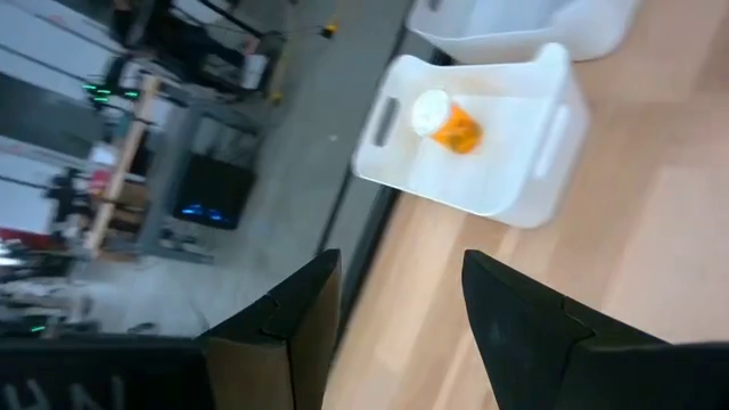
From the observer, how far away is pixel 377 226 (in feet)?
1.47

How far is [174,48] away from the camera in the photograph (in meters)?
3.03

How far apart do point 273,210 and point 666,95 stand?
8.012 ft

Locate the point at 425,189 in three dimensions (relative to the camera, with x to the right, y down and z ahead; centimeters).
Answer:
(6.6, -2.1, 42.3)

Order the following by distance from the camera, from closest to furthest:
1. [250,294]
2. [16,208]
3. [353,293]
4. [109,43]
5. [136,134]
[353,293] → [250,294] → [136,134] → [16,208] → [109,43]

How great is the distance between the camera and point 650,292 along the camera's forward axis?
255 millimetres

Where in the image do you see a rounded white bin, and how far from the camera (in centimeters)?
(508, 157), 36.0 centimeters

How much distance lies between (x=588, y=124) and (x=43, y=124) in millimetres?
4037

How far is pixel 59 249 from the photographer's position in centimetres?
312.8

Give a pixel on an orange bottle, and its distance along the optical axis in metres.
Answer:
(447, 120), 0.343 metres

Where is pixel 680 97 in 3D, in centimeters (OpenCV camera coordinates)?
(23.5, -8.4, 27.5)

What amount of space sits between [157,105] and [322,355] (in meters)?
3.53

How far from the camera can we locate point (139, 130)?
2.75 meters

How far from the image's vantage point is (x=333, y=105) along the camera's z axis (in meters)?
2.41

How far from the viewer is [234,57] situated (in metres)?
3.42

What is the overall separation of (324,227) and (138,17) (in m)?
2.26

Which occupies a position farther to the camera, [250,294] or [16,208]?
[16,208]

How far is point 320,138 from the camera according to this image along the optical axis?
2395 millimetres

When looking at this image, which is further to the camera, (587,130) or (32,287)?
(32,287)
